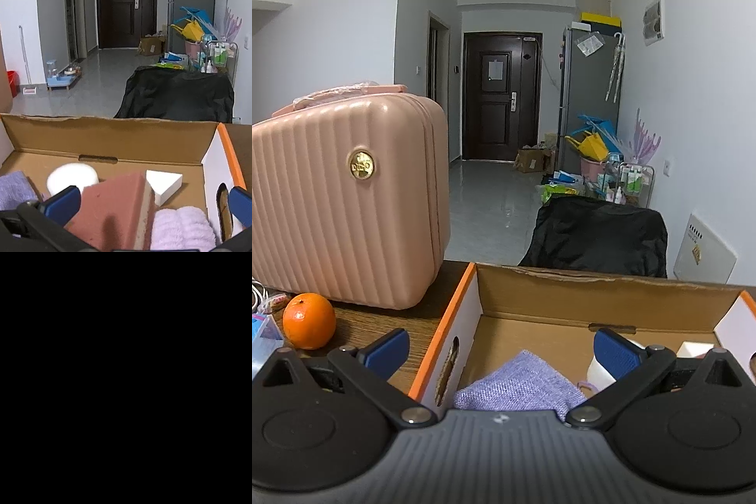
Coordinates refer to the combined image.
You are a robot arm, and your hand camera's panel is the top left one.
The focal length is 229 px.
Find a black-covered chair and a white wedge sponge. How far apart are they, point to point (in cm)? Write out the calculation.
Black-covered chair: at (176, 94), depth ≈ 104.7 cm
White wedge sponge: at (164, 183), depth ≈ 25.6 cm
Gap in the image plane ≈ 25.8 cm
Depth gap = 104.7 - 25.6 = 79.1 cm
Total distance = √(gap in the image plane² + depth gap²) = √(25.8² + 79.1²) = 83.2 cm
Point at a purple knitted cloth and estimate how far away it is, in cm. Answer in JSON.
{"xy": [2, 189], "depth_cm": 20.5}
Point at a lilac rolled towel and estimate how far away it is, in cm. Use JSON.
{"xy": [183, 229], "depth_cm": 17.2}
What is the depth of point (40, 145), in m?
0.32
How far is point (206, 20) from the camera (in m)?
2.13
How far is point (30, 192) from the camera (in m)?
0.23
